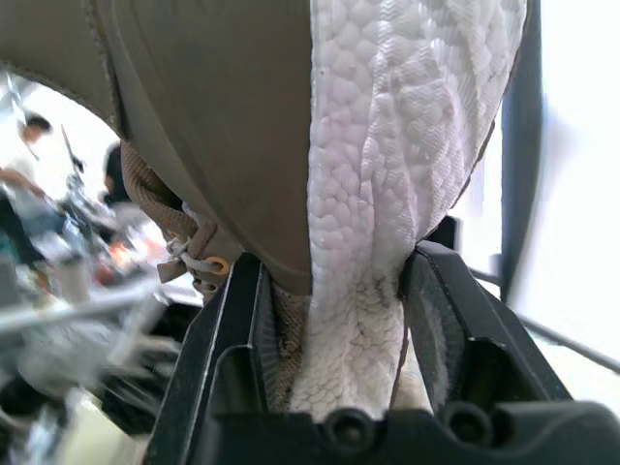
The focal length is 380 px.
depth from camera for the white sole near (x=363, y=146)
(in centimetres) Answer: Estimated at 6.8cm.
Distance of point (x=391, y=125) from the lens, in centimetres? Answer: I'd say 6.8cm.
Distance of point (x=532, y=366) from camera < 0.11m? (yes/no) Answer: Yes
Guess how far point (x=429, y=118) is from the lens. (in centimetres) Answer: Looks like 7.0cm.
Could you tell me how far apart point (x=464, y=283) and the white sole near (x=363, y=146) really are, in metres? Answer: They're about 0.033m apart.
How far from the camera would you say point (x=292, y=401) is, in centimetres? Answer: 9.9cm from the camera.
